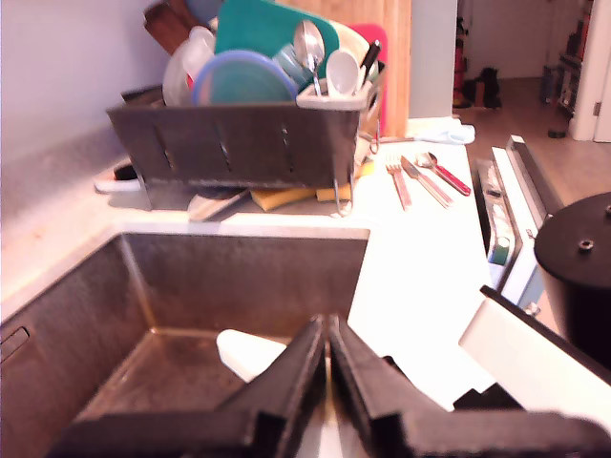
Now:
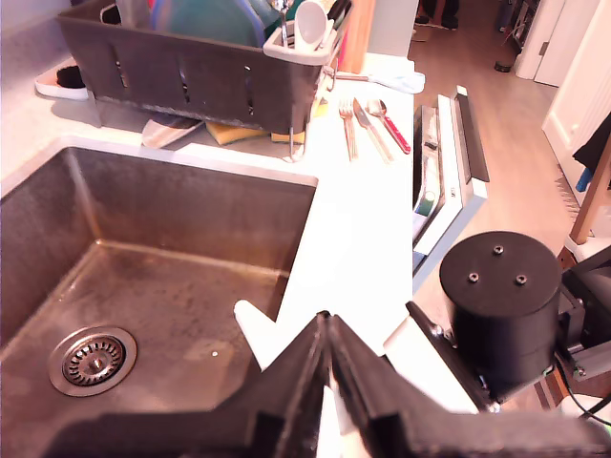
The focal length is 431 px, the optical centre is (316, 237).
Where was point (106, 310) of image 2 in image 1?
[157, 401]
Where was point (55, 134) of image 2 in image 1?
[108, 221]
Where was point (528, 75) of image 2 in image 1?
[586, 137]
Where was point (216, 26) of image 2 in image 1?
[251, 94]
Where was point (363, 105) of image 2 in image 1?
[411, 160]
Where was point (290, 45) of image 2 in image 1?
[324, 94]
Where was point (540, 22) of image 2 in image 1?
[587, 84]
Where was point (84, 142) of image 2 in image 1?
[135, 226]
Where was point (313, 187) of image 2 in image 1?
[365, 240]
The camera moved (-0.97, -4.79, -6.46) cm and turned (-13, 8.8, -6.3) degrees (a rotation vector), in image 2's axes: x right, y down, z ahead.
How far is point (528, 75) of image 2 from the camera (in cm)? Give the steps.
In image 1: (586, 137)
Lens distortion: small
With the camera's turn undone = (586, 137) rotated by (13, -8.8, 6.3) degrees = (531, 67)
Disparity in y = 67 - 75 = -8 px, too small to triangulate
Depth: about 361.8 cm
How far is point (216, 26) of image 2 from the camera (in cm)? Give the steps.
In image 1: (251, 94)
Lens distortion: small
With the camera's turn undone = (251, 94) rotated by (13, -8.8, 6.3) degrees = (194, -45)
Disparity in y = -45 - 26 = -71 px
Pixels from centre = -45 - 237 = -282 px
Depth = (focal length * move down - pixels from centre * move ahead) / disparity = (431 * (-4.79) - (-282) * (-6.46)) / (-71) = (-2064.49 - 1821.72) / (-71) = -3886.21 / (-71) = 54.7 cm
